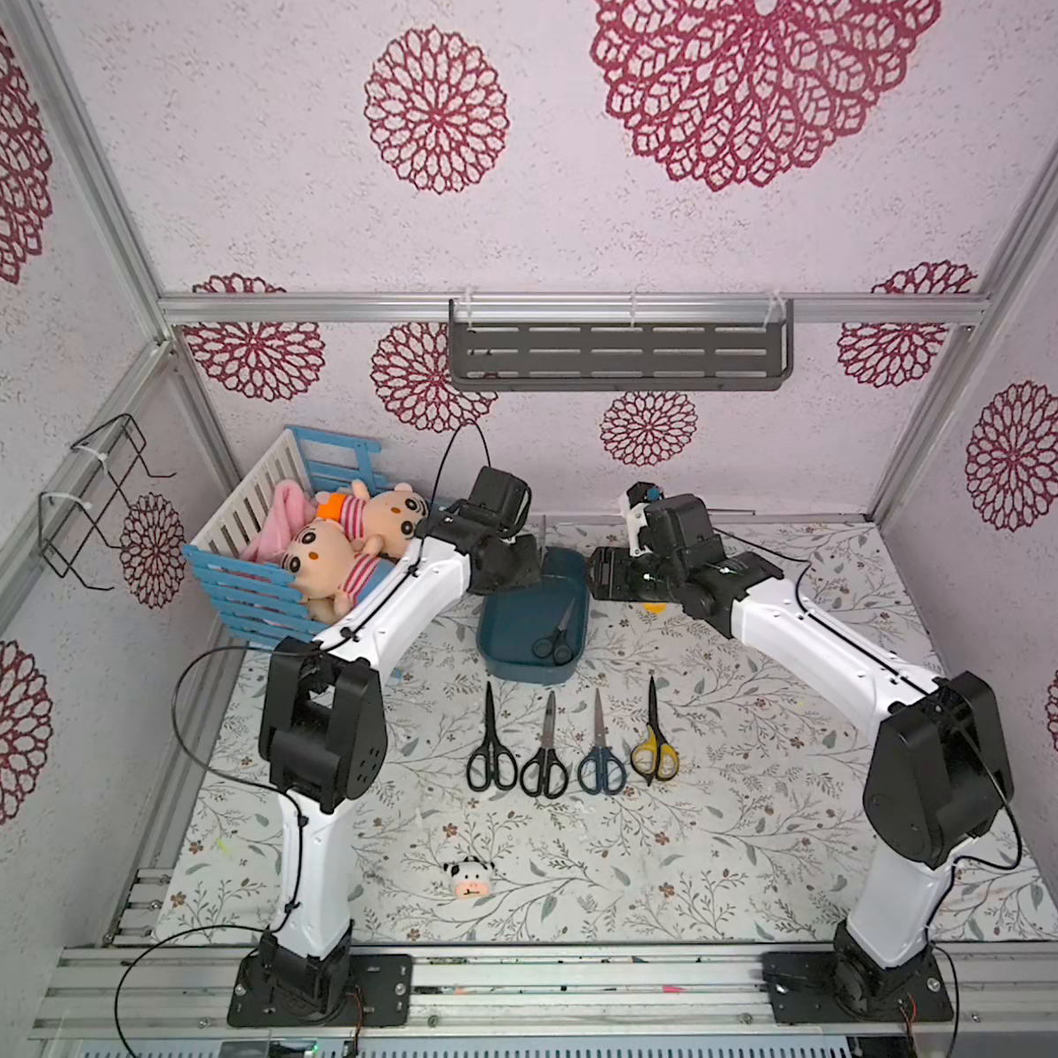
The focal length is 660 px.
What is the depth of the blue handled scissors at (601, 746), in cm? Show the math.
True span ≈ 13.7 cm
Edge pixels: (601, 700), (601, 791)
Span in pixels = 791 − 700 = 91 px
Distance = focal length × true span / span in pixels = 660 × 13.7 / 91 = 99.4 cm
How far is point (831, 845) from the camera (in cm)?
86.5
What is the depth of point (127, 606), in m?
0.918
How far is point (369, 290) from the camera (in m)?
0.954
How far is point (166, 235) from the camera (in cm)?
88.7
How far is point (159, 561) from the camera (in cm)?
99.3
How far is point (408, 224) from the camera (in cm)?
88.7
